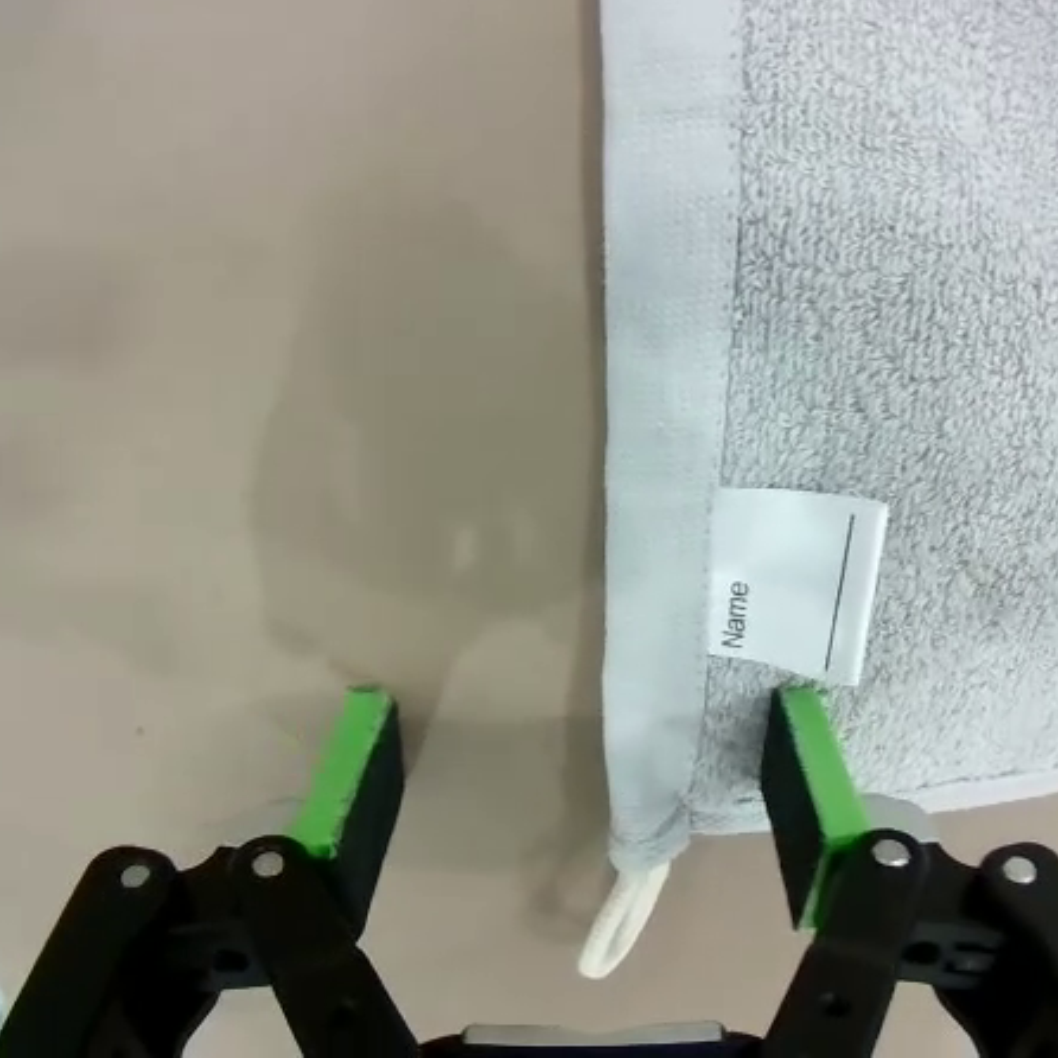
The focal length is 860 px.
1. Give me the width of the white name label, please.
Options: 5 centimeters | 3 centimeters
3 centimeters
